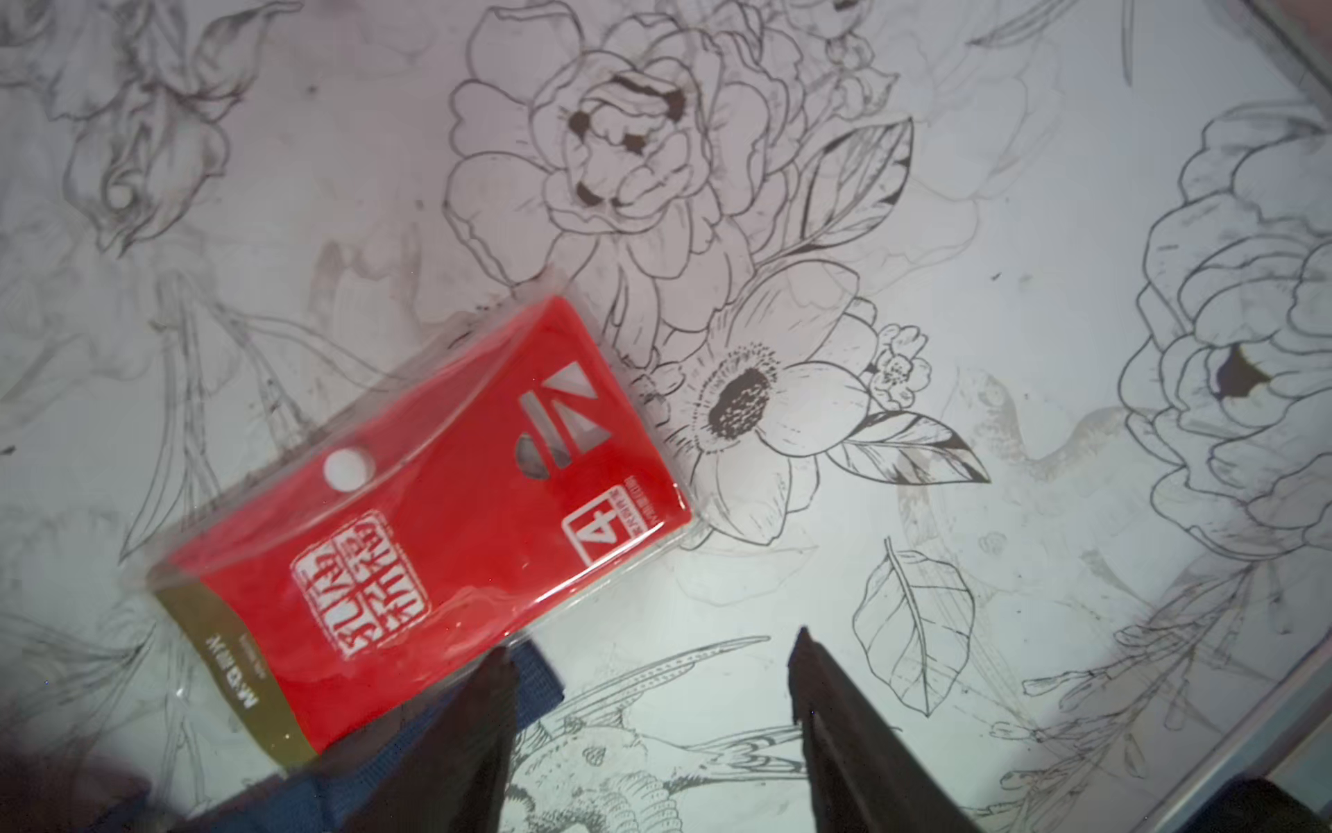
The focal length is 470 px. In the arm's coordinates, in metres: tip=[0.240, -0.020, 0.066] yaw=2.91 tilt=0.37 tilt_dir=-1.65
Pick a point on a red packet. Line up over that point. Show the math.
Red packet: at (335, 597)
Going straight down, the gripper lands at: (658, 550)
Offset right in the picture ≈ -0.105 m
Offset up in the picture ≈ -0.012 m
Picture right, in the arm's axes = (cos(yaw), sin(yaw)) = (cos(2.91), sin(2.91)) = (-0.973, 0.230)
Picture up, in the arm's axes = (-sin(yaw), cos(yaw)) = (-0.230, -0.973)
Move = offset right × picture right + offset up × picture up = -0.105 × (-0.973, 0.230) + (-0.012) × (-0.230, -0.973) = (0.105, -0.012) m
New position = tip + move = (0.240, -0.020) + (0.105, -0.012) = (0.345, -0.032) m
Length of the move = √(0.105² + (-0.012)²) = 0.106 m
Lined up before the move (within 0.02 m)? 0.106 ≥ 0.02, so no
